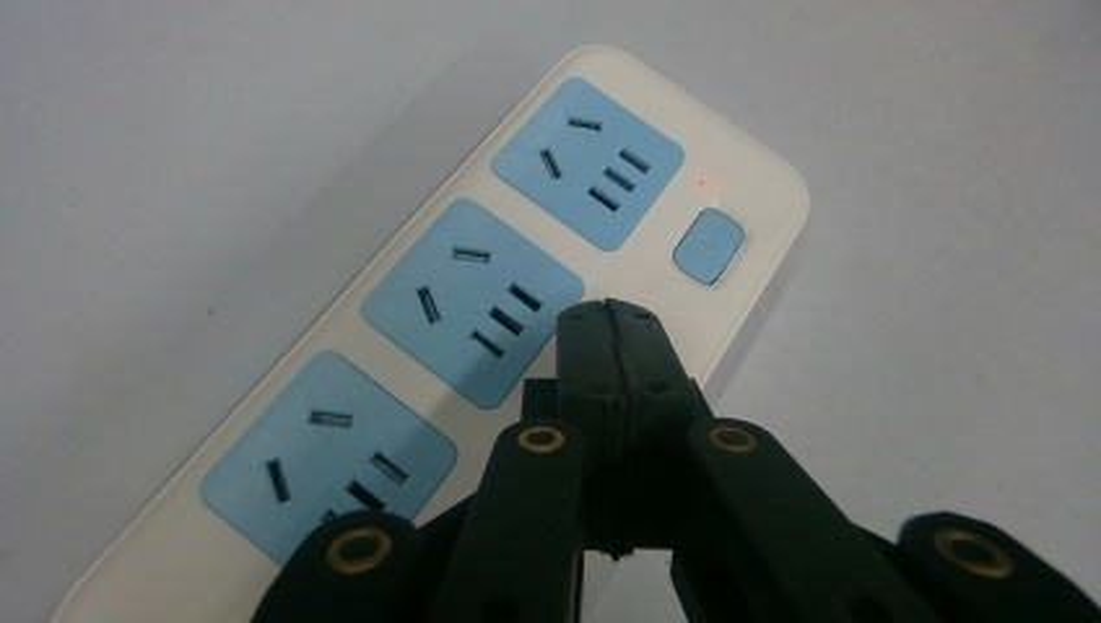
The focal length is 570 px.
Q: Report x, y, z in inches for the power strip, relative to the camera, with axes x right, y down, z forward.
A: (0.6, -1.0, 5.0)
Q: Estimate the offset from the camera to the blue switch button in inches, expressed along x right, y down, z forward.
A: (1.4, -0.6, 5.0)
